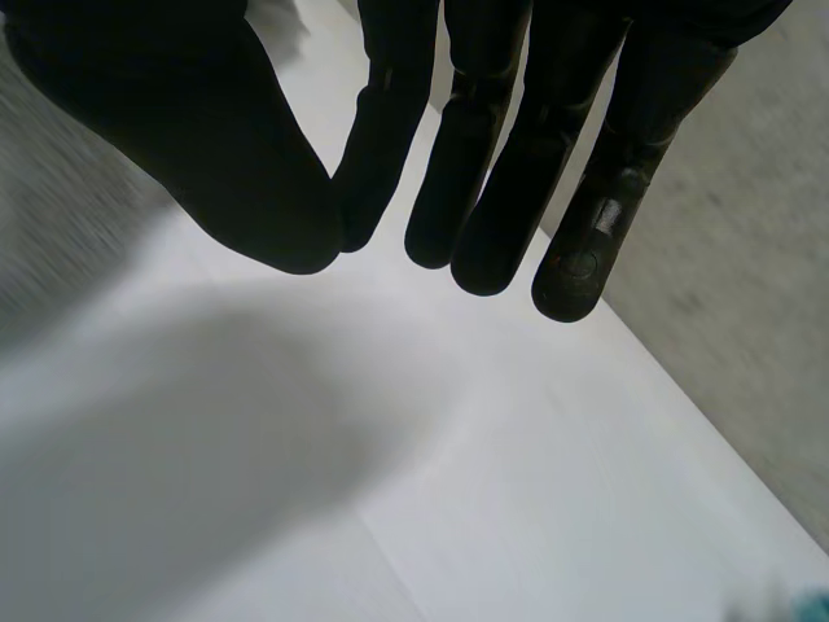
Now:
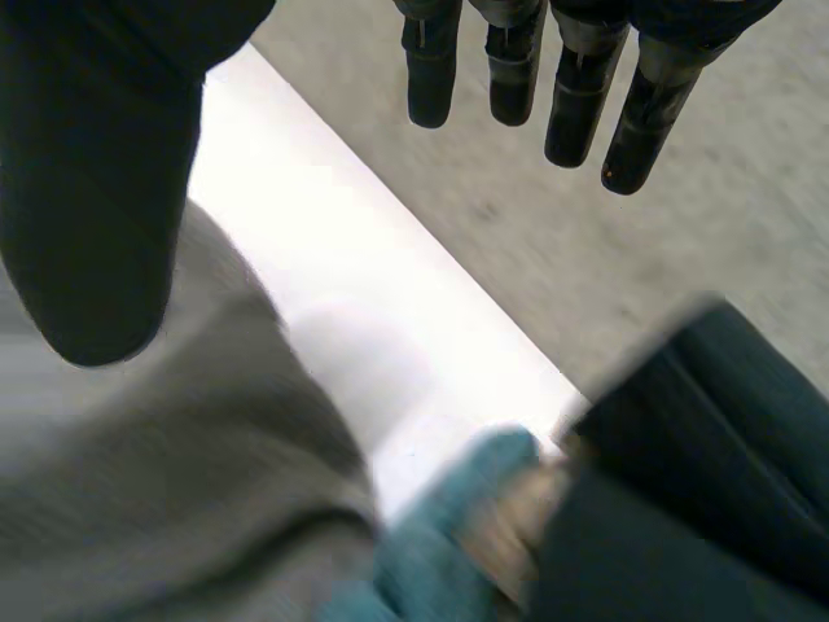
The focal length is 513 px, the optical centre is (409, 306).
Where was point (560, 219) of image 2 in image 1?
[779, 320]
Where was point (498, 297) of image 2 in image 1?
[694, 395]
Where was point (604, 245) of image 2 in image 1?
out of view
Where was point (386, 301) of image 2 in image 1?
[619, 402]
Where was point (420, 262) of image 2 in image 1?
[626, 355]
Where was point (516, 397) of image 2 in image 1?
[745, 520]
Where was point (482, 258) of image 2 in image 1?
[679, 352]
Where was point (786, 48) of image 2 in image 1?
out of view
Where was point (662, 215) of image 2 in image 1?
out of view
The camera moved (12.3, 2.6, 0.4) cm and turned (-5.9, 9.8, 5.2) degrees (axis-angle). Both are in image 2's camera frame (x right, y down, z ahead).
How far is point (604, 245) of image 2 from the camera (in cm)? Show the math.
In image 1: out of view, so can't triangulate
Depth by eye ≈ 59.5 cm
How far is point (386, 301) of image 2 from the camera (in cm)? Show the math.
In image 1: (619, 402)
Lens distortion: small
Without the rotation = (619, 402) rotated by (5.9, -9.8, -5.2) degrees = (525, 330)
Disparity in x = 525 - 386 = 139 px
Pixels from centre = 525 - 409 = 116 px
Depth = (focal length × move right - pixels from centre × move ahead) / disparity = (513 × 12.3 - 116 × 0.4) / 139 = (6309.9 - 46.4) / 139 = 6263.5 / 139 = 45.1 cm
